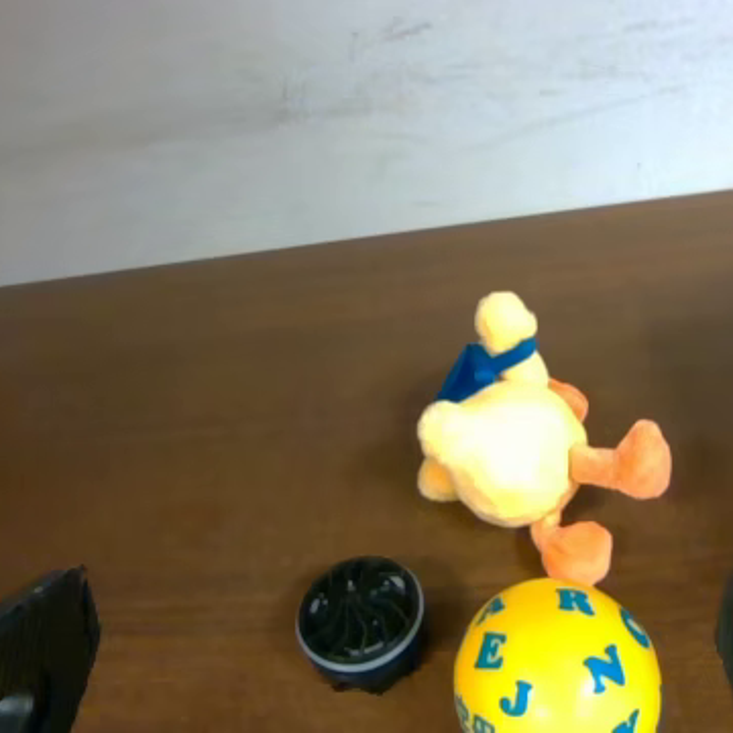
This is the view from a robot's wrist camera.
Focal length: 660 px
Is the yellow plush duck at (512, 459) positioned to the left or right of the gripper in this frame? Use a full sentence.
To center on the yellow plush duck at (512, 459), the arm must translate right.

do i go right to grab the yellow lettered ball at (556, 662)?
Yes

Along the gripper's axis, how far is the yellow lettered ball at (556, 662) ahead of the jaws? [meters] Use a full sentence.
In the gripper's forward direction, the gap from the tips to the yellow lettered ball at (556, 662) measures 0.074 meters.

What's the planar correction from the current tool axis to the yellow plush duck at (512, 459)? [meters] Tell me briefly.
Go 0.043 meters to the right and 0.088 meters down.

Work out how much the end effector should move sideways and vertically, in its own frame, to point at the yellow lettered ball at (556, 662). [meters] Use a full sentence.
The gripper should go 0.046 meters to the right and 0.101 meters down.

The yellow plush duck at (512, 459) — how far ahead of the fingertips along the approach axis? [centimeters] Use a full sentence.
The axial distance from the jaws to the yellow plush duck at (512, 459) is 16.8 centimeters.

